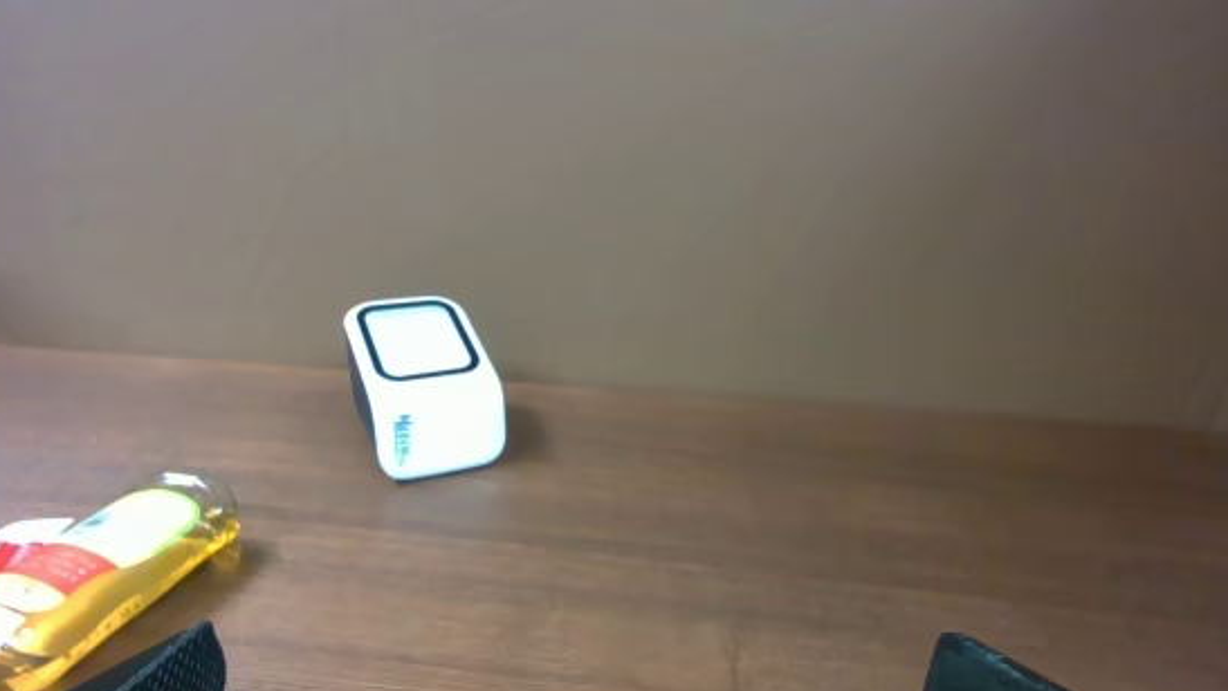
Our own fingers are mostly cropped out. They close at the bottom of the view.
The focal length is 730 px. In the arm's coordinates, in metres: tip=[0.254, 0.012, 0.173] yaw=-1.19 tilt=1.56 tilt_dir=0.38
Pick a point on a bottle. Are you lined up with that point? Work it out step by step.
Bottle: pixel (34, 606)
Going straight down, the gripper lands: below the picture
Gap right in the picture ≈ -0.219 m
Gap up in the picture ≈ 0.164 m
Picture right, in the arm's axes = (cos(yaw), sin(yaw)) = (cos(-1.19), sin(-1.19)) = (0.372, -0.928)
Picture up, in the arm's axes = (-sin(yaw), cos(yaw)) = (0.928, 0.372)
Move = gap right * picture right + gap up * picture up = -0.219 * (0.372, -0.928) + 0.164 * (0.928, 0.372) = (0.071, 0.264) m
Target = tip + move = (0.254, 0.012) + (0.071, 0.264) = (0.325, 0.276) m
Distance to move = sqrt(0.071^2 + 0.264^2) = 0.273 m
Lined up (within 0.02 m)? 0.273 >= 0.02, so no
